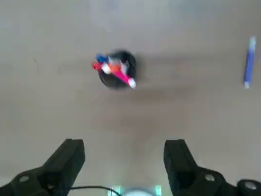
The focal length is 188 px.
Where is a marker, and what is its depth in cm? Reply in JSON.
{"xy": [249, 61], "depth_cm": 51.9}
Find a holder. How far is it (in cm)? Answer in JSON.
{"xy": [118, 69], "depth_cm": 43.6}
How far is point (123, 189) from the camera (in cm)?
66.7
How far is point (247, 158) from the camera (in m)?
0.614
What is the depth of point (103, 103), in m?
0.573
